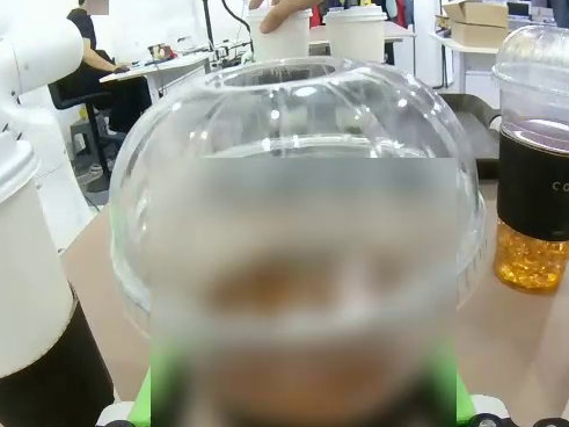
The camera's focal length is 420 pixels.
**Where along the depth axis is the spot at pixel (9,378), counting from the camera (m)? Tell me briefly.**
Depth: 0.133 meters.

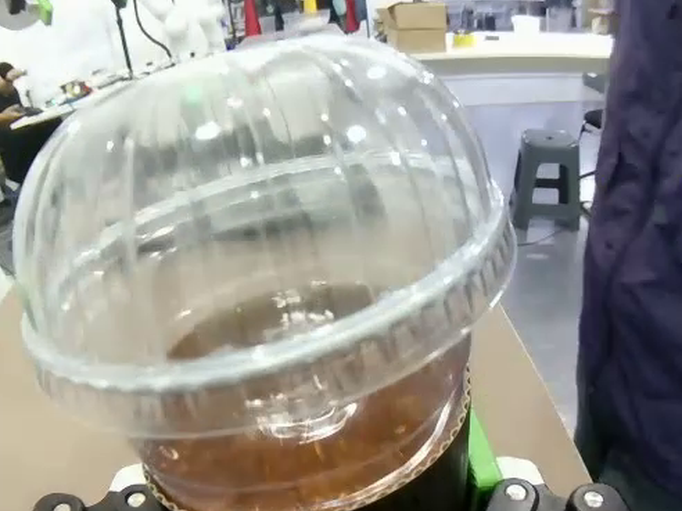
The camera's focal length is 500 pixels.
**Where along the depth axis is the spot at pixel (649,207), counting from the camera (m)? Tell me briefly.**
Depth: 0.351 meters.

